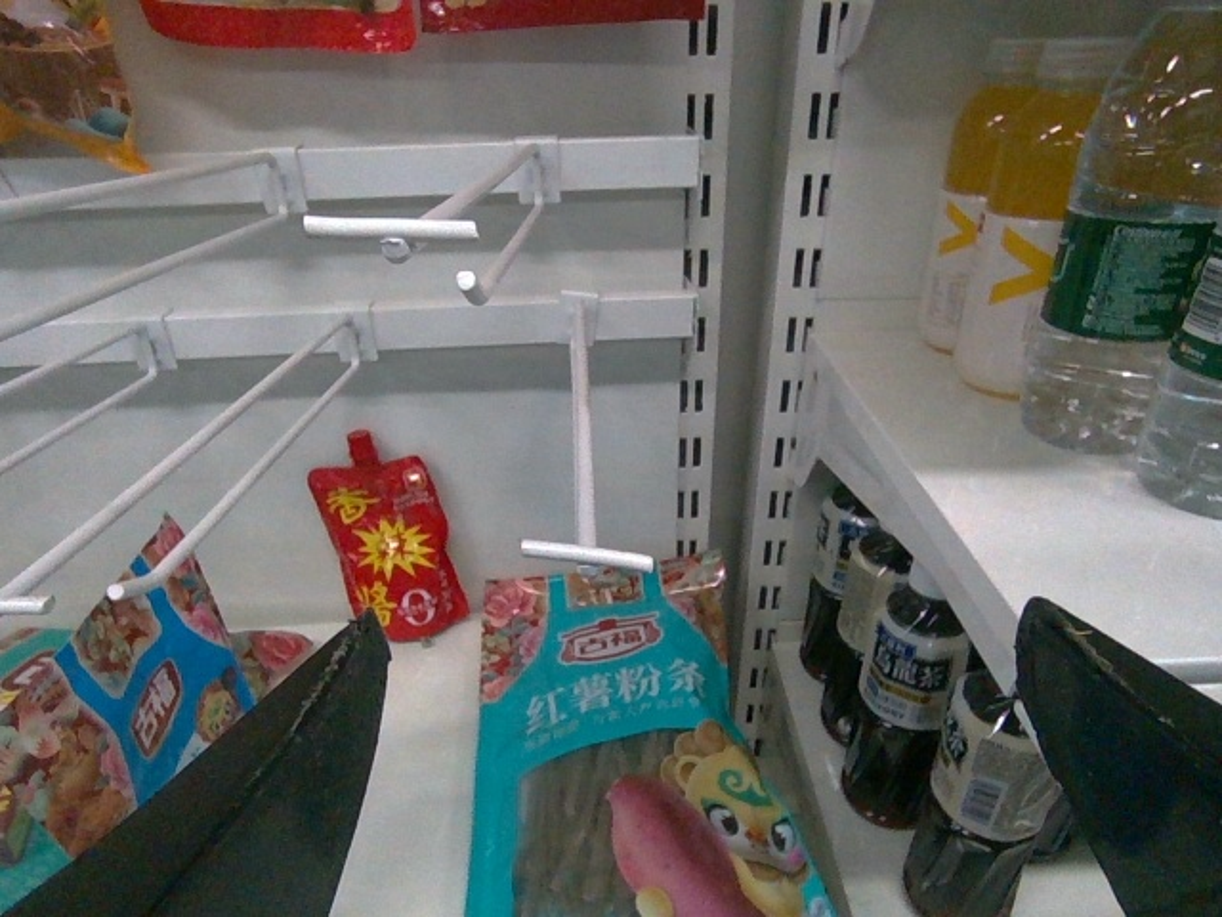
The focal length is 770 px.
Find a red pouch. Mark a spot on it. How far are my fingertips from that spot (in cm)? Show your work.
Where the fingertips would meet: pixel (694, 651), depth ≈ 10.0 cm
Red pouch: pixel (384, 516), depth ≈ 58.9 cm
Forward = object depth − fingertip depth = 58.9 − 10.0 = 48.9 cm
Right of the fingertips ≈ -19.5 cm
Down from the fingertips ≈ 0.7 cm
Distance = √(forward² + right² + down²) = √(48.9² + (-19.5)² + 0.7²) = 52.6 cm
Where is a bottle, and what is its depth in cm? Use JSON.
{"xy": [1041, 138], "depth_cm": 38.6}
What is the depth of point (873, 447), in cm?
42.4
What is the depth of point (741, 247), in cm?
55.2
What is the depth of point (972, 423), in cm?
42.0
